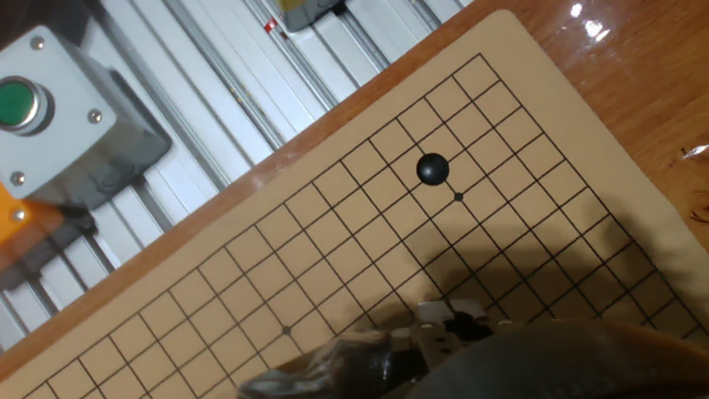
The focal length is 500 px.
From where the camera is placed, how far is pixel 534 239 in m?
0.330

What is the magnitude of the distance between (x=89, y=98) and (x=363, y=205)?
171mm

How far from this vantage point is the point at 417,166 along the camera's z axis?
1.100 feet

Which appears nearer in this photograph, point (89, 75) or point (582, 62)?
point (89, 75)

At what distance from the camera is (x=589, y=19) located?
344 millimetres

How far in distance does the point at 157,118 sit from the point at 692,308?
0.376 meters

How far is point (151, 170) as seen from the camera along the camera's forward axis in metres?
0.341

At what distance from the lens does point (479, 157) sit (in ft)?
1.102

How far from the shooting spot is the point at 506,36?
1.125 ft

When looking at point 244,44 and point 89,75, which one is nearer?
point 89,75

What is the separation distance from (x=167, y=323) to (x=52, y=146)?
0.424 feet

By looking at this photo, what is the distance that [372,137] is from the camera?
338 mm

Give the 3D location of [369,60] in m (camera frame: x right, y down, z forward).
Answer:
(0.005, -0.099, 0.348)

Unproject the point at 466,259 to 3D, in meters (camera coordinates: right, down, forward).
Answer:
(0.069, 0.037, 0.329)

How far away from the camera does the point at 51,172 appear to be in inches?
10.60

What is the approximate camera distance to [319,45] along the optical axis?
13.71 inches

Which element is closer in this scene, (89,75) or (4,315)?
(89,75)

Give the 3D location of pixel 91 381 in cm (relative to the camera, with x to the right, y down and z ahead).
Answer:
(-17.4, 11.5, 32.5)

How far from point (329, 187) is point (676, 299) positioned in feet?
0.776

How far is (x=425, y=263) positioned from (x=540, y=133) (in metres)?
0.116

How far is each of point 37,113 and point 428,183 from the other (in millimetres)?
227
